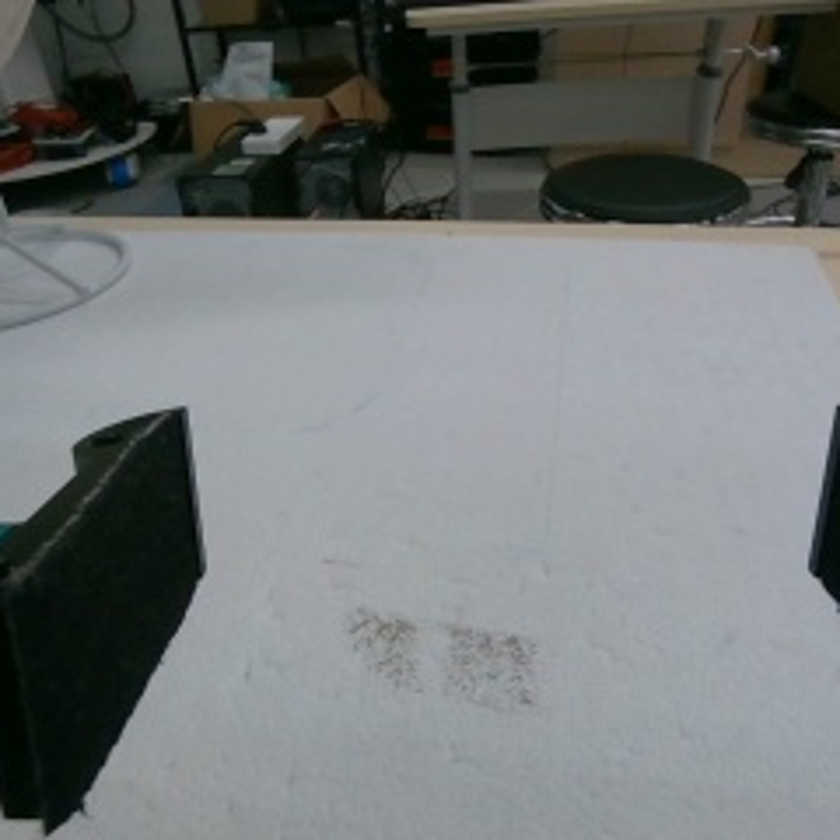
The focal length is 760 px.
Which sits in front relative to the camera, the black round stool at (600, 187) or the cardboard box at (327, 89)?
The black round stool
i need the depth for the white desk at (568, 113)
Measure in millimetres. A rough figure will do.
1857 mm
